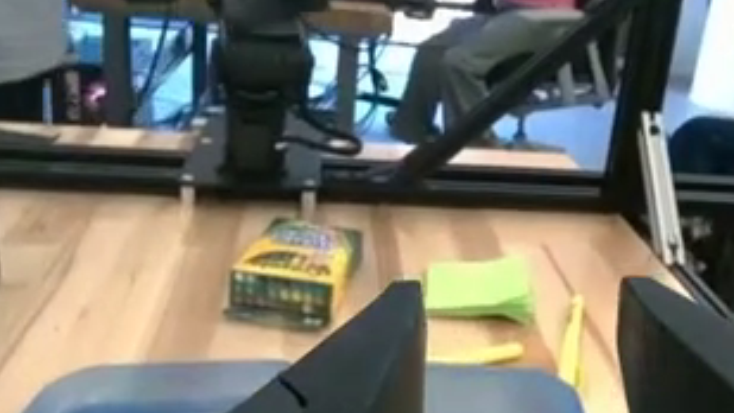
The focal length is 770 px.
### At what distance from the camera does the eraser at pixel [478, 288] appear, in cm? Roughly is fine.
around 58 centimetres

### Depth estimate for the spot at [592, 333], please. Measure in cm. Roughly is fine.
around 55 centimetres

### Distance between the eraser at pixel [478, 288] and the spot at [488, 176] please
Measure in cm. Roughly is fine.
around 24 centimetres

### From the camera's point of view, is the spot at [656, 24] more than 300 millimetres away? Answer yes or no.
yes

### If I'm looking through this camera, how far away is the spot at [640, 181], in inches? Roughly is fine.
around 29 inches

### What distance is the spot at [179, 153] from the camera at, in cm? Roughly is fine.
around 78 centimetres

